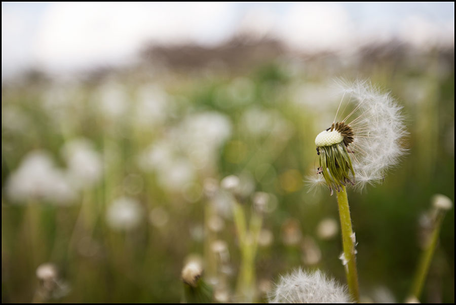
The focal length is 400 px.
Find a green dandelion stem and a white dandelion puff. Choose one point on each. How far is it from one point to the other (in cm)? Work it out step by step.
Green dandelion stem: at (348, 243), depth ≈ 15.1 cm
White dandelion puff: at (360, 138), depth ≈ 15.8 cm
Gap in the image plane ≈ 4.0 cm
Depth gap = 15.8 − 15.1 = 0.7 cm
Straight-line distance = √(gap in the image plane² + depth gap²) = √(4.0² + 0.7²) = 4.1 cm
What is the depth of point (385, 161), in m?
0.156
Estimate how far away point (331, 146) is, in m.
0.140
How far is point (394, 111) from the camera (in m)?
0.159
